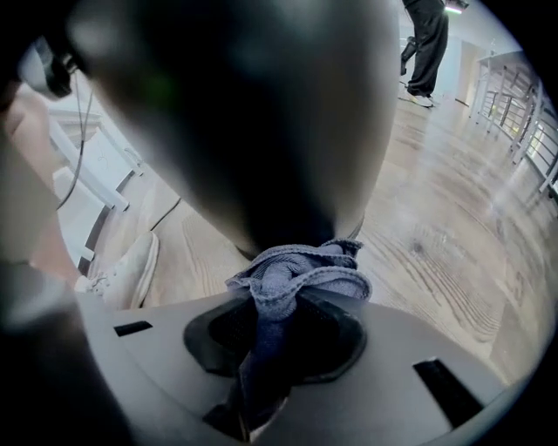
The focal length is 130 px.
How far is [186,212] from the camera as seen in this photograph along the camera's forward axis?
0.902 feet

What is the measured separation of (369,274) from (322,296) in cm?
9.0

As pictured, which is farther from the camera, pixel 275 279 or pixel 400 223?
pixel 400 223

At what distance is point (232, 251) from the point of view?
18.8 cm

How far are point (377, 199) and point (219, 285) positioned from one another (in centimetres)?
26.3

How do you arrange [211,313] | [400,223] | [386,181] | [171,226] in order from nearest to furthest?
[211,313] → [400,223] → [386,181] → [171,226]

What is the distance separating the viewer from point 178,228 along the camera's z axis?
0.825ft

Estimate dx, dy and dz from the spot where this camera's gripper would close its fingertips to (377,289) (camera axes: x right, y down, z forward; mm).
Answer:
(116, 23, 8)

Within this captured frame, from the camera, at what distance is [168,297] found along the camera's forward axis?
0.165 metres

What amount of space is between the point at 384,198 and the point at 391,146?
0.619ft

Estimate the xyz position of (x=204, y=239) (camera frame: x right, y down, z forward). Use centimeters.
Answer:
(-13.1, 3.4, 21.4)

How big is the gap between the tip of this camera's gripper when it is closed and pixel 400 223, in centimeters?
18.7

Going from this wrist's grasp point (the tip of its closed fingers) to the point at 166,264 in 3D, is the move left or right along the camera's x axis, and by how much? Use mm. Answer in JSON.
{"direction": "left", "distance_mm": 210}

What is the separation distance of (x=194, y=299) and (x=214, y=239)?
100 mm

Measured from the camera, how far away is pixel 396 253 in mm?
128

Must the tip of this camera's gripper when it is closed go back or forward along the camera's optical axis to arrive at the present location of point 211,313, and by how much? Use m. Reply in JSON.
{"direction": "back", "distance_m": 0.051}

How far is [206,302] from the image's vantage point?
6.7 centimetres

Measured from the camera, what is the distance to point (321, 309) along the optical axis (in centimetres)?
6.5

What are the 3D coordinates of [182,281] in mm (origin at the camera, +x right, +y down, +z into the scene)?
(-156, 100, 176)

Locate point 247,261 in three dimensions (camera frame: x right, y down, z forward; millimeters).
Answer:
(-42, 56, 173)

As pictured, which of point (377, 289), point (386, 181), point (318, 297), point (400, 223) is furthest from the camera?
point (386, 181)

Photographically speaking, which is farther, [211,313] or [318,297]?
[318,297]

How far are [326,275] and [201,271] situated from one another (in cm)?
18.2

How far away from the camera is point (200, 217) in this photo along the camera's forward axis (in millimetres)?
251

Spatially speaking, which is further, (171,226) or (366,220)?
(171,226)

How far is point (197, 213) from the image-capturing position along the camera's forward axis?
0.852ft

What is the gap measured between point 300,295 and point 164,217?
15.62 inches
